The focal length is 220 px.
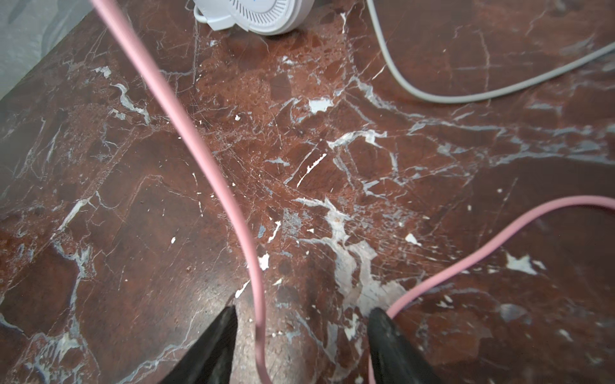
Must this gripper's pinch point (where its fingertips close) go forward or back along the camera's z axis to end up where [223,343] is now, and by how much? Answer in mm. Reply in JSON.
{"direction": "back", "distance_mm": 17}

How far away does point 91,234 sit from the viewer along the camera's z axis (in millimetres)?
207

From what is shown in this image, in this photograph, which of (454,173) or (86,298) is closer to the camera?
(454,173)

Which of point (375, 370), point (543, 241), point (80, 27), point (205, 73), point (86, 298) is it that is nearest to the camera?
point (375, 370)

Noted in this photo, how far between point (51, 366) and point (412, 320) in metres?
0.267

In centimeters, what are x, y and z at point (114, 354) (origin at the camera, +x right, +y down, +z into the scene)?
(-13.4, 11.0, 15.7)

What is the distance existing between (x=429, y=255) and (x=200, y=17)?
1.076 feet

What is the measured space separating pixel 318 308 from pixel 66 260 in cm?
24.3

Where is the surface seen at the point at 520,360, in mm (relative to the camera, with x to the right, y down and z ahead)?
(100, 71, 98)

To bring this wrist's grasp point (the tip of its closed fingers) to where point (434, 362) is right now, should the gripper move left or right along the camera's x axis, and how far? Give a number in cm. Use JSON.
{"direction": "right", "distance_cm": 6.8}

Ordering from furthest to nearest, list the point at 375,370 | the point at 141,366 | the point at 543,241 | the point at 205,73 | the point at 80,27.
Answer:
the point at 80,27
the point at 205,73
the point at 141,366
the point at 543,241
the point at 375,370

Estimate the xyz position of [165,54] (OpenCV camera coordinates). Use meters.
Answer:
(-0.174, -0.170, 0.281)

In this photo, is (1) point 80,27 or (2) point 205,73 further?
(1) point 80,27

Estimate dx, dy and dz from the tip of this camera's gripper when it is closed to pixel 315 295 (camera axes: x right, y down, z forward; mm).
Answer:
(11, 8, 38)

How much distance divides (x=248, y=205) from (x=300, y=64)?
0.134 meters

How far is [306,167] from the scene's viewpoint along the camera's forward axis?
0.540 feet

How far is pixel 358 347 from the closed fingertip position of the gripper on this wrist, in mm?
49

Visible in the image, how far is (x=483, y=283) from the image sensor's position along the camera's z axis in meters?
0.111

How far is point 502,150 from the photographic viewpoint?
13.0 cm

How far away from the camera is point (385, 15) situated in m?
0.194

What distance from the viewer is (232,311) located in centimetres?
9.0

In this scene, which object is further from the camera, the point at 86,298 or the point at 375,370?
the point at 86,298

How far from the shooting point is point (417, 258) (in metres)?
0.124

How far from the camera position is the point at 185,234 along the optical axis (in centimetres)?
17.5

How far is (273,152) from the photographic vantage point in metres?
0.178

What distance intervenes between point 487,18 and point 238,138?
0.700 feet

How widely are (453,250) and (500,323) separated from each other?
35 millimetres
